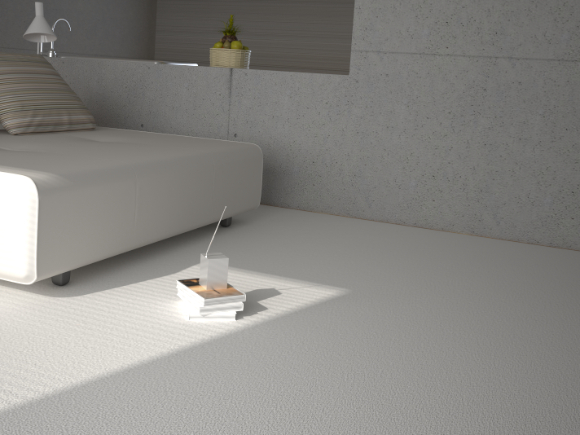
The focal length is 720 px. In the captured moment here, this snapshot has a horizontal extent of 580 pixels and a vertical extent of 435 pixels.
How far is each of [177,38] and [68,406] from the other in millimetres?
8694

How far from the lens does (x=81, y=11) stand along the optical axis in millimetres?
8708

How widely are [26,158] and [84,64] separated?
112 inches

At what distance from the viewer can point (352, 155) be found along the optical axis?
515 centimetres

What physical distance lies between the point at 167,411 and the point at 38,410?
360mm

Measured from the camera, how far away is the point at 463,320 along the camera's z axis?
313 centimetres

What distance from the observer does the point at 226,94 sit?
5453 millimetres

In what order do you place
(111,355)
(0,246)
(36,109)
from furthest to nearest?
(36,109) > (0,246) > (111,355)

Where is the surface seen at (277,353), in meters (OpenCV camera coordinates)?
(-0.05, 0.48, 2.61)

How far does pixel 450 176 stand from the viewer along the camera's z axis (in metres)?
4.90

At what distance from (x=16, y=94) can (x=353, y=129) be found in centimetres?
228

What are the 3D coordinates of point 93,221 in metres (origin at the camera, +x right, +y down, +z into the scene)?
(-0.87, 0.02, 3.15)

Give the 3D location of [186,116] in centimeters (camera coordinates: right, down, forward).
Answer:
(-81, -80, 562)

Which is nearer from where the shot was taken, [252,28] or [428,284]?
[428,284]

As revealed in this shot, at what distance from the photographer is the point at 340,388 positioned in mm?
2373

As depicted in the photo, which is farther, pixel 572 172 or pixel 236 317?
pixel 572 172

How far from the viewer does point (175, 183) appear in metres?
3.75

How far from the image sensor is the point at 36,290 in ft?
10.1

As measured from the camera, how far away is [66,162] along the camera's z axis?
3.27 m

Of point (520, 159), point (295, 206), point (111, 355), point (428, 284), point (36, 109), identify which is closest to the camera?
point (111, 355)

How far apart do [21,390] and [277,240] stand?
2.31 m

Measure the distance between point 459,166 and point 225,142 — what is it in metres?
1.58

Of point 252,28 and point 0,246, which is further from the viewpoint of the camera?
point 252,28
